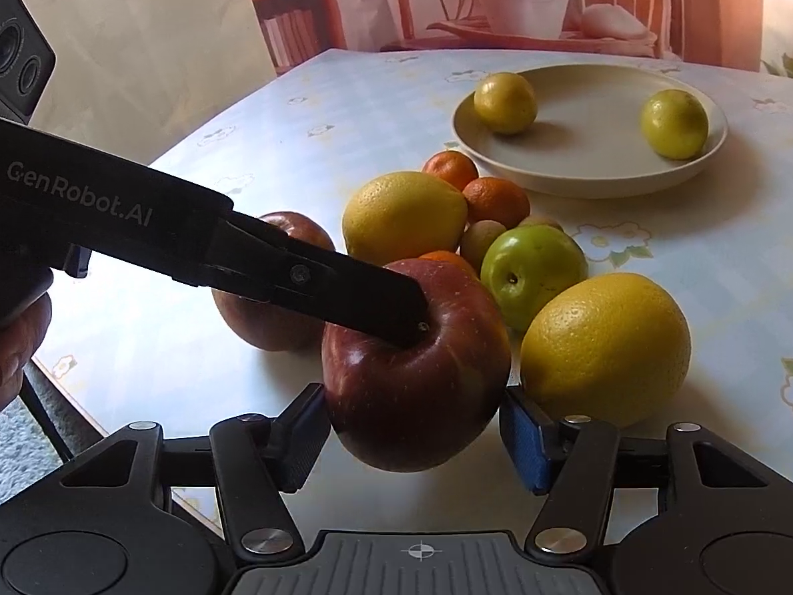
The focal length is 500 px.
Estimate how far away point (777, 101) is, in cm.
34.4
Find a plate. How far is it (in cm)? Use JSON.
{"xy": [584, 147], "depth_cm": 32.3}
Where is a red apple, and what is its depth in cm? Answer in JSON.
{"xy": [410, 409], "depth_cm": 11.5}
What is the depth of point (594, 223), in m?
0.266
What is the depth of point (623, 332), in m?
0.145
